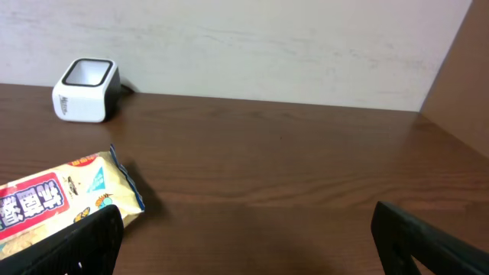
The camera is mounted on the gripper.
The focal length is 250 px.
Question: To center the gripper on the yellow snack bag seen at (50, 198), go left or right?
Answer: left

Question: How far ahead, along the approach direction, is the yellow snack bag from the gripper fingers?
Answer: around 4.4 inches

